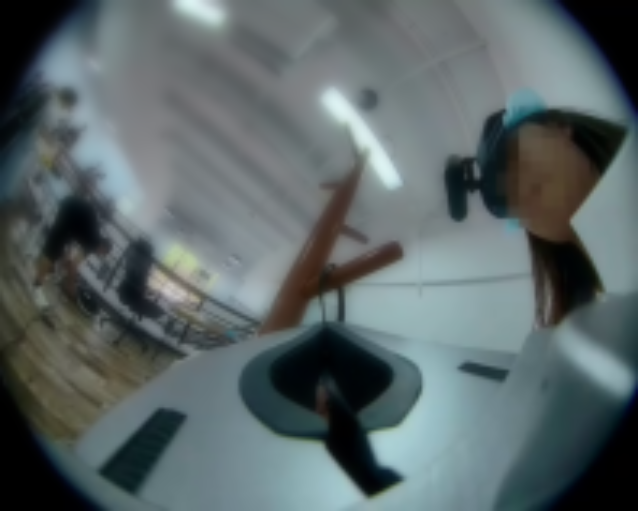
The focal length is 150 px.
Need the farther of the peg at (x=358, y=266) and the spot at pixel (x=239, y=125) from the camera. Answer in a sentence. The spot at pixel (x=239, y=125) is deeper.
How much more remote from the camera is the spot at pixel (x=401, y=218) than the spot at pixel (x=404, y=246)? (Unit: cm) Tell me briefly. Roughly 35 centimetres.
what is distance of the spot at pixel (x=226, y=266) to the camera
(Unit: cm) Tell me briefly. Around 505 centimetres.
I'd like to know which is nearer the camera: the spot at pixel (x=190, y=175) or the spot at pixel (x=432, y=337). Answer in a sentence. It's the spot at pixel (x=432, y=337).
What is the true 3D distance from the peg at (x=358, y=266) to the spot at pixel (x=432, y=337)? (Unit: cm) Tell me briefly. Estimated: 165 centimetres.
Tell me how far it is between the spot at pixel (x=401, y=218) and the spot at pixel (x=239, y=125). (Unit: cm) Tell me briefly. About 305 centimetres.
